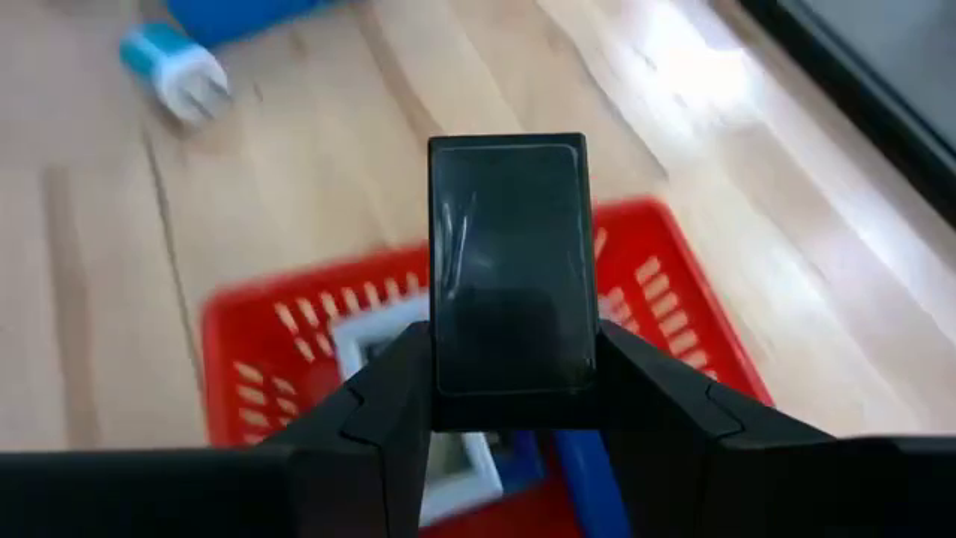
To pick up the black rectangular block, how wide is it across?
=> 3.2 centimeters
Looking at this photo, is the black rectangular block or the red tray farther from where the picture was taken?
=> the red tray
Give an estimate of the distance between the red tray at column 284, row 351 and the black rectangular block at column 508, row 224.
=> 10.6 centimeters
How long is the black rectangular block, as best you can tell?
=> 5.2 centimeters
